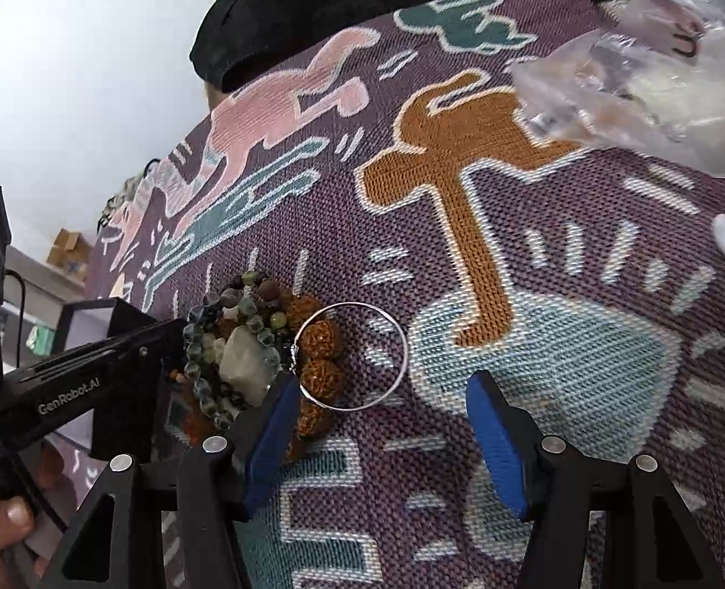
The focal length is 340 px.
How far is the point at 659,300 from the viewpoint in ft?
0.314

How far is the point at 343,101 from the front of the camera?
0.258m

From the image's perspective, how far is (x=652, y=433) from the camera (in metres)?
0.080

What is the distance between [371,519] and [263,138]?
320 mm

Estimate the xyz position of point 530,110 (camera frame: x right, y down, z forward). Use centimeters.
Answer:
(8.2, -9.1, 13.5)

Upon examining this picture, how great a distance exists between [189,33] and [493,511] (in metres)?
1.757

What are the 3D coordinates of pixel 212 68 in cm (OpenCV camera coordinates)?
(-23.8, -34.6, 40.3)

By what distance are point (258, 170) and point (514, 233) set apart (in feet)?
0.725

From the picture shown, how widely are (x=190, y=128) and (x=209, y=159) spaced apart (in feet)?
4.972

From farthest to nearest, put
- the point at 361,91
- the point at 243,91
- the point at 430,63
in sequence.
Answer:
the point at 243,91, the point at 361,91, the point at 430,63

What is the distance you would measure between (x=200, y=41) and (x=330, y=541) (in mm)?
665

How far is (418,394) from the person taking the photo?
0.133 meters

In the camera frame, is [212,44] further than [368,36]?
Yes

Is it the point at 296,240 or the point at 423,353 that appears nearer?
the point at 423,353

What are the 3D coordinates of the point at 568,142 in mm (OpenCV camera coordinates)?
(107, -80, 142)

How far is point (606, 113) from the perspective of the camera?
3.86 inches

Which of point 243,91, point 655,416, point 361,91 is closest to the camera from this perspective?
point 655,416

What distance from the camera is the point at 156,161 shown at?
1527 mm

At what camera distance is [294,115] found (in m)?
0.286

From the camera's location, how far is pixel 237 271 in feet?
0.740

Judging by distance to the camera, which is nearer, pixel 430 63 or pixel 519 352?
pixel 519 352

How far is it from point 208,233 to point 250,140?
0.369ft

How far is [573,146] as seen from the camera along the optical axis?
0.139 m
